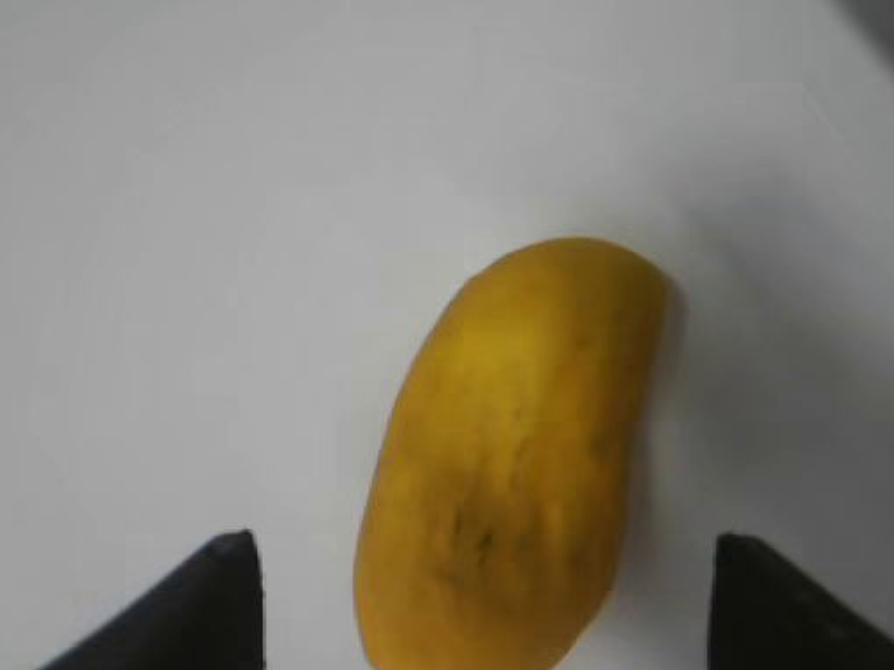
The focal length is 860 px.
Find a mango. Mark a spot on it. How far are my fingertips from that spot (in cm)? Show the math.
Where the fingertips would meet: pixel (484, 601), depth ≈ 12.0 cm
Mango: pixel (506, 468), depth ≈ 19.4 cm
Ahead = object depth - fingertip depth = 19.4 - 12.0 = 7.4 cm
Right of the fingertips ≈ 0.6 cm
Down from the fingertips ≈ -1.0 cm
Distance = √(ahead² + right² + down²) = √(7.4² + 0.6² + (-1.0)²) = 7.5 cm
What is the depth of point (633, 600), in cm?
23.9
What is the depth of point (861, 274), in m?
0.225
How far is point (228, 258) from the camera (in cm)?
26.2
